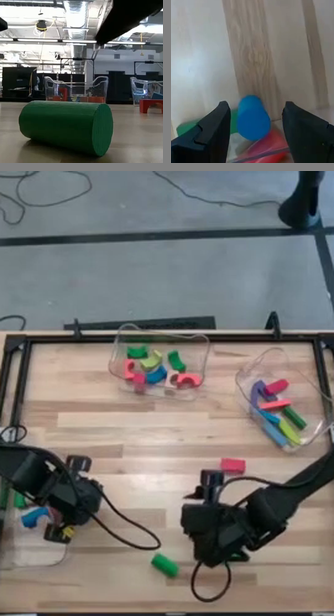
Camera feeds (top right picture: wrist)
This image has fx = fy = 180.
Depth of the blue cylinder seen at 253,116 from the viewer? Use cm.
=> 15.2 centimeters
Depth of the point at 248,157 from the viewer? Use cm.
=> 19.6 centimeters
Depth of the point at 317,130 from the viewer? Use cm.
=> 7.1 centimeters
Depth of the point at 210,29 from the viewer? Use cm.
=> 19.7 centimeters
Depth of the point at 173,65 from the viewer? Use cm.
=> 19.8 centimeters
Depth of the point at 249,145 from the viewer? Use cm.
=> 21.4 centimeters
Depth of the point at 288,6 from the viewer? Use cm.
=> 20.2 centimeters
